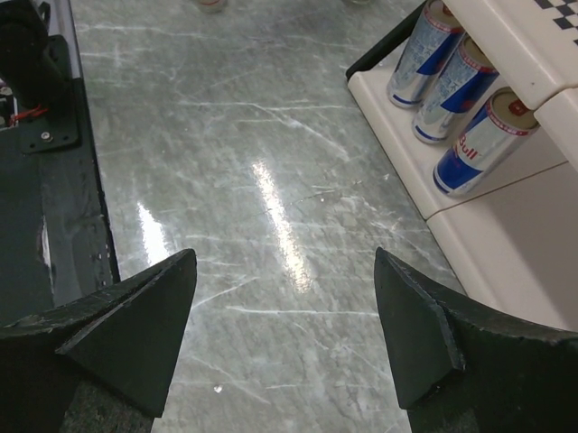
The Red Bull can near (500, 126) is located 28 centimeters from the end effector's fingertips.
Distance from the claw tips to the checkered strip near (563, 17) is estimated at 30 centimeters.
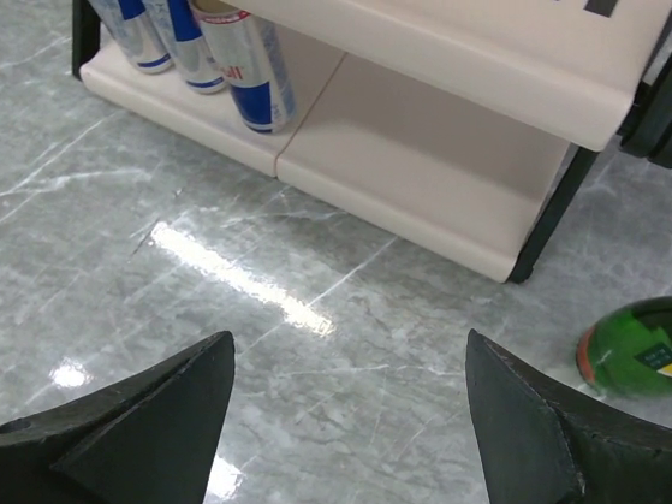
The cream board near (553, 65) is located 16 centimeters from the end effector's fingertips.
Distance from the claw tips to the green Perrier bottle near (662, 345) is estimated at 23 centimeters.
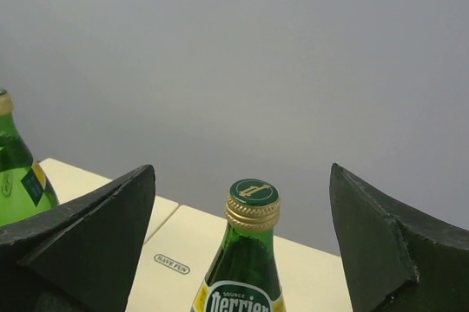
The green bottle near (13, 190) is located 23 centimeters from the end effector's fingertips.
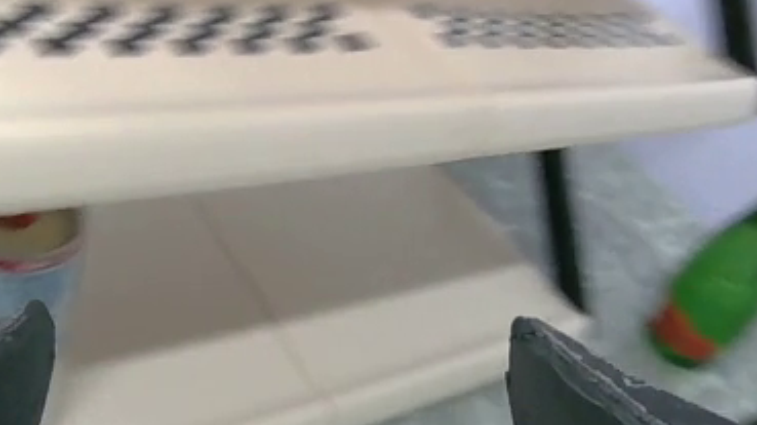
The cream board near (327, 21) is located 22 centimeters from the end effector's fingertips.
